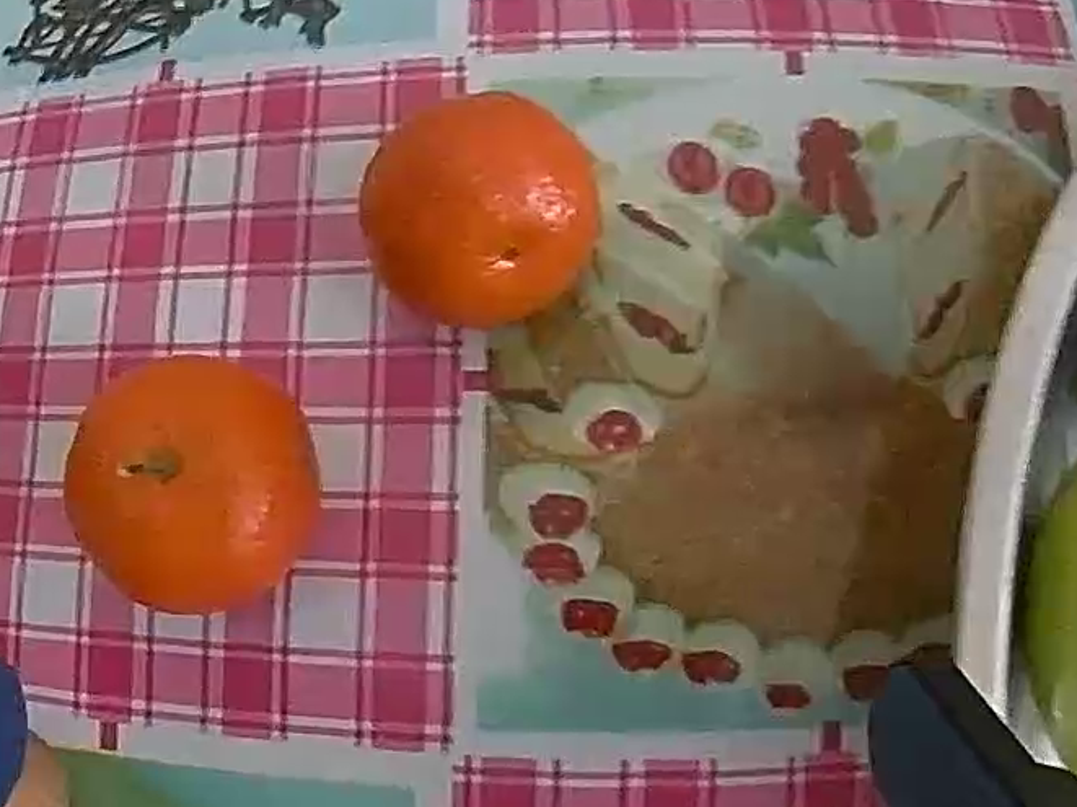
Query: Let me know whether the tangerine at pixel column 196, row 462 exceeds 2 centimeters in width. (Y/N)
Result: Y
